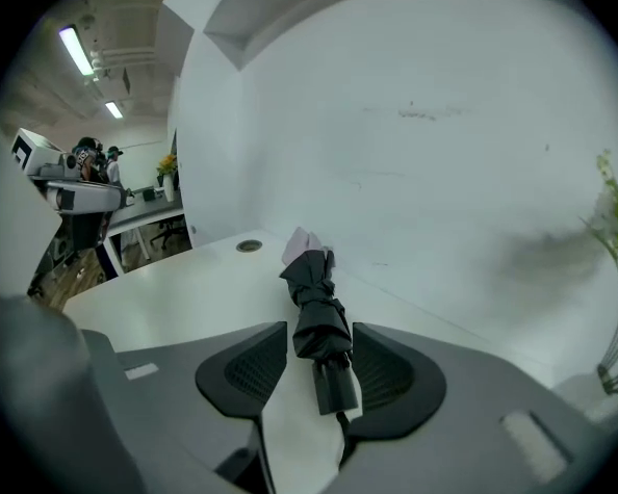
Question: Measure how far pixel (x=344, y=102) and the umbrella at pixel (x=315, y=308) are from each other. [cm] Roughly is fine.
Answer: roughly 30 centimetres

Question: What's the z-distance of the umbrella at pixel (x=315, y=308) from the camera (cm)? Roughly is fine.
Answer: roughly 16 centimetres

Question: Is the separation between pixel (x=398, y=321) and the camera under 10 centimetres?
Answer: no

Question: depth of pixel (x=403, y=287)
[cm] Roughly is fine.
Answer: roughly 23 centimetres

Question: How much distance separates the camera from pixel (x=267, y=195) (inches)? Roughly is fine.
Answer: roughly 17 inches

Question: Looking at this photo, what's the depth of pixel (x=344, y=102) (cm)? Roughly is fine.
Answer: roughly 19 centimetres

